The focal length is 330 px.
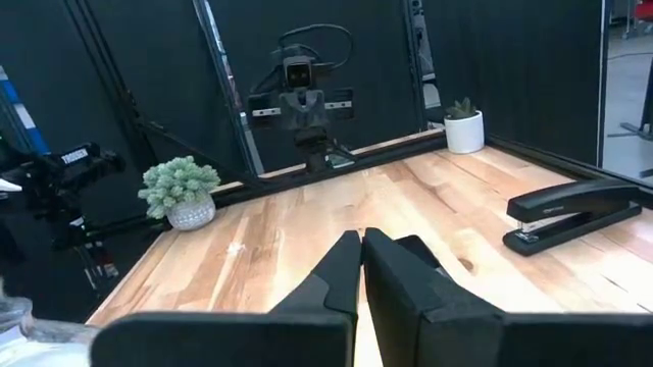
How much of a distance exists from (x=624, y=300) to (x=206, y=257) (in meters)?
0.526

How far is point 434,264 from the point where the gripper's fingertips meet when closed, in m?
0.301

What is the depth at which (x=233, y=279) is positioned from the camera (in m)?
0.461

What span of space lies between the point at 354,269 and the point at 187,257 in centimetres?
55.8

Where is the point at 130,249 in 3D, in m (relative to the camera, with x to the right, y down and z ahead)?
(-0.468, 0.151, 0.776)

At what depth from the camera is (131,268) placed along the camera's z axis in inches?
22.74

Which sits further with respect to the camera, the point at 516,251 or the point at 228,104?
the point at 228,104

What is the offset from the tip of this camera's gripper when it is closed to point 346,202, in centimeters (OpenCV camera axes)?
(2.4, 1.3, 50.4)

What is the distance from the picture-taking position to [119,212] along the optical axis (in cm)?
78.7

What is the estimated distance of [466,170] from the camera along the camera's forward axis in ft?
1.996

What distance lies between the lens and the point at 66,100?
68.6 centimetres

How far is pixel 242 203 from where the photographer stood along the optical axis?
2.472 feet

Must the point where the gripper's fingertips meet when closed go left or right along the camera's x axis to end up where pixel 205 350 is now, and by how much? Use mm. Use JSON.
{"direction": "left", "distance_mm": 24}

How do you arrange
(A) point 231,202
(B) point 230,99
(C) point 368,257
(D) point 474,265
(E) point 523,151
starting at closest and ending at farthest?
(C) point 368,257 → (D) point 474,265 → (E) point 523,151 → (A) point 231,202 → (B) point 230,99

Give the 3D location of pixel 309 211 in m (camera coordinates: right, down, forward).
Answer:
(-0.034, 0.048, 0.615)

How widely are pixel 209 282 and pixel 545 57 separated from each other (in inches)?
64.26

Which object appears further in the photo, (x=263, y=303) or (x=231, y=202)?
(x=231, y=202)

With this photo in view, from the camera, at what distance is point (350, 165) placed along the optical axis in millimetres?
764

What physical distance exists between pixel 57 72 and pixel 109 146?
0.556ft

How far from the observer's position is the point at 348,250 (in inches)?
3.44

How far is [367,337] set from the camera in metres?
0.307

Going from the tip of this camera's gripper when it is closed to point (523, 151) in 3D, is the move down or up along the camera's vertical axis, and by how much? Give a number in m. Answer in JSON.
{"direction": "up", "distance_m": 0.081}

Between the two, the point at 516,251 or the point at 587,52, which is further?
the point at 587,52

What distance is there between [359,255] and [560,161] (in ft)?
1.860

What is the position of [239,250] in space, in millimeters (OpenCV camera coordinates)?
(-145, 106, 540)

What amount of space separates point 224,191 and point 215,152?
0.749 m

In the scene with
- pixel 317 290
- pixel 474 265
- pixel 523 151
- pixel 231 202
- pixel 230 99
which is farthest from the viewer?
pixel 230 99
